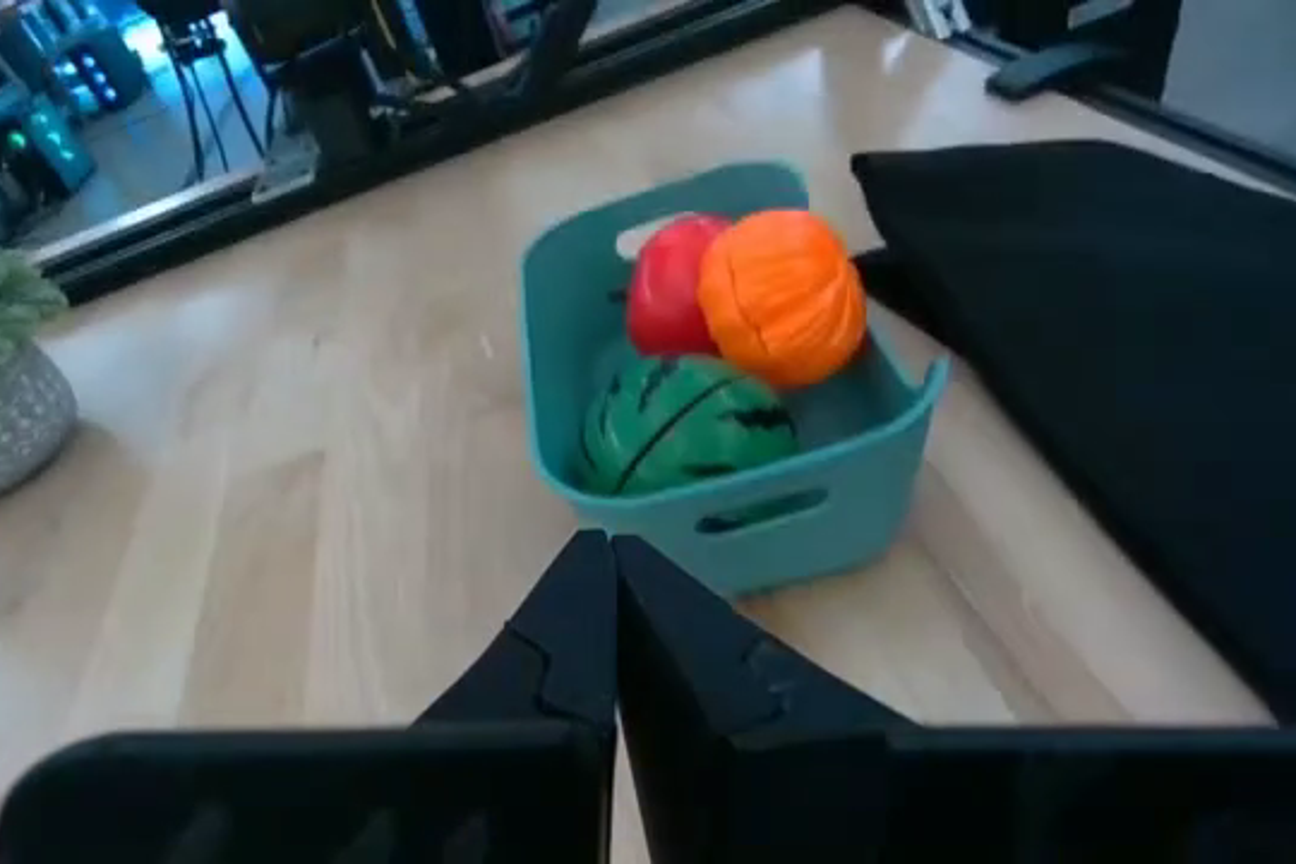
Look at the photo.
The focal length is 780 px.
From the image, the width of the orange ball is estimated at 4.3 cm.
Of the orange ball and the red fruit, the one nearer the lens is the orange ball.
